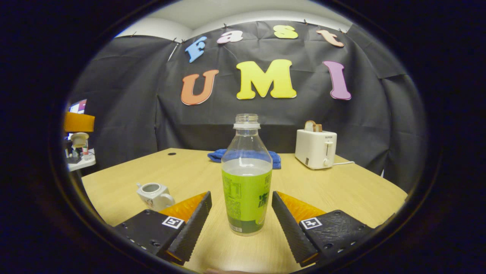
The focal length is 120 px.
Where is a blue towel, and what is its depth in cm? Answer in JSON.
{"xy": [215, 155], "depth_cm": 54.2}
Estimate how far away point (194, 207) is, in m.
0.097
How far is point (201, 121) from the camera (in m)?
0.788
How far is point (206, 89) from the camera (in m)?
0.767
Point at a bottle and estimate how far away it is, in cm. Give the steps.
Position in the image: (247, 159)
Opposite edges: (222, 176), (271, 173)
Size in the image = √((271 - 222)² + (176 - 173)²) = 49 px
Actual size ≈ 5.6 cm
Distance = focal length × actual size / size in the image = 120 × 5.6 / 49 = 13.7 cm
